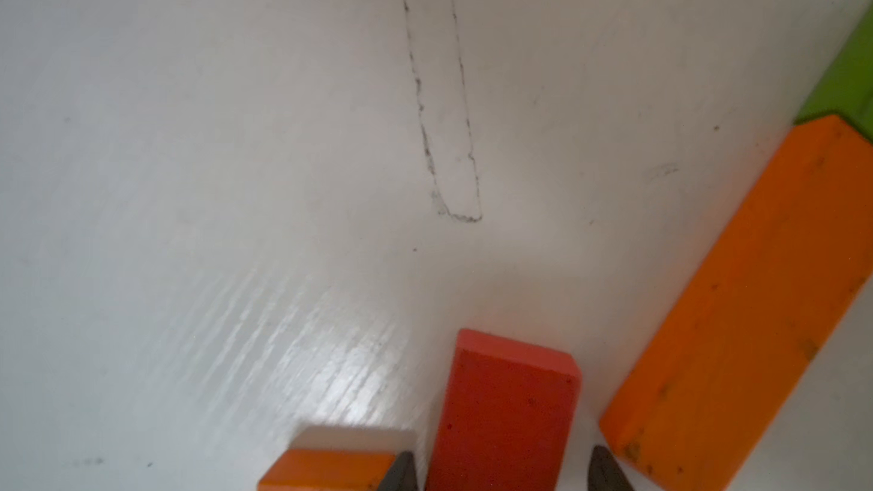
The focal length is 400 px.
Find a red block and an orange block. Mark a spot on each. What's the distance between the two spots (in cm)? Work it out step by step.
Red block: at (513, 386), depth ≈ 8.6 cm
Orange block: at (829, 204), depth ≈ 8.8 cm
Difference in the image plane ≈ 7.8 cm
Depth difference = 8.8 − 8.6 = 0.2 cm
Straight-line distance = √(difference in the image plane² + depth difference²) = √(7.8² + 0.2²) = 7.8 cm
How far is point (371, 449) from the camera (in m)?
0.10
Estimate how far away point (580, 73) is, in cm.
10.0
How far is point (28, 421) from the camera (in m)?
0.10
